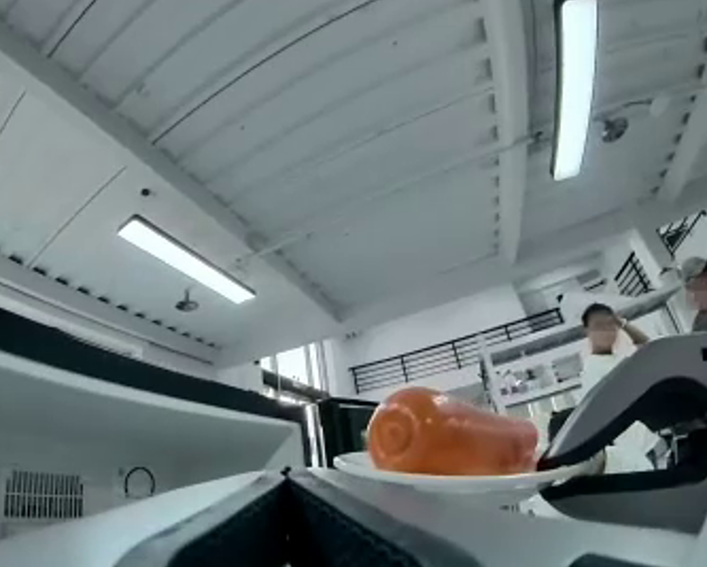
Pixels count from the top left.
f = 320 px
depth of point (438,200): 8.1 feet
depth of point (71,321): 7.7 feet
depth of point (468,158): 7.0 feet
